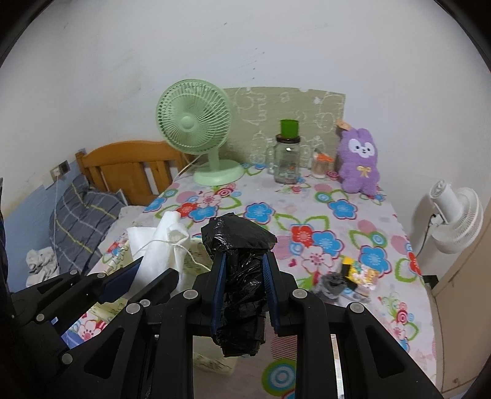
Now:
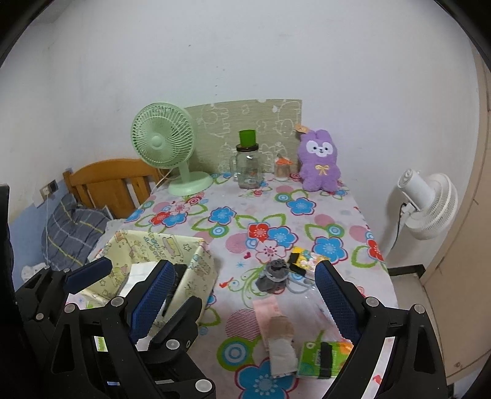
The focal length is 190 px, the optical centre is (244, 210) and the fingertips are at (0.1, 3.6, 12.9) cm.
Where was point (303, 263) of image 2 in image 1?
[355, 277]
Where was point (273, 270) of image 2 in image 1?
[331, 287]
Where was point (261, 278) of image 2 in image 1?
[316, 294]
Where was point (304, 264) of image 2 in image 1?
[356, 277]
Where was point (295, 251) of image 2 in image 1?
[346, 262]
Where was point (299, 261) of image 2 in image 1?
[351, 274]
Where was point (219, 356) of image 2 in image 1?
[265, 381]
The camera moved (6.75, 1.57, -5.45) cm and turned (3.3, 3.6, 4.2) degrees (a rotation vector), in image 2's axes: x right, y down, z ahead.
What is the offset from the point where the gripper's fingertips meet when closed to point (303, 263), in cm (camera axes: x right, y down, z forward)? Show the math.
In image 1: (355, 277)
Lens distortion: too large to triangulate
Estimated depth ≈ 31.6 cm
Right of the camera ≈ 10.5 cm
Down from the camera ≈ 9.5 cm
Offset = (right, down, depth) - fingertips = (10.5, 9.5, 31.6) - (0.1, 3.6, 12.9) = (10.4, 5.9, 18.7) cm
Between the fingers? no
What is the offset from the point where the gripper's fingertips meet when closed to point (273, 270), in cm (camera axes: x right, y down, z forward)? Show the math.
In image 1: (331, 287)
Lens distortion: too large to triangulate
Estimated depth ≈ 27.8 cm
Right of the camera ≈ 4.5 cm
Down from the camera ≈ 9.3 cm
Offset = (right, down, depth) - fingertips = (4.5, 9.3, 27.8) - (0.1, 3.6, 12.9) = (4.4, 5.7, 14.9) cm
Between the fingers? no
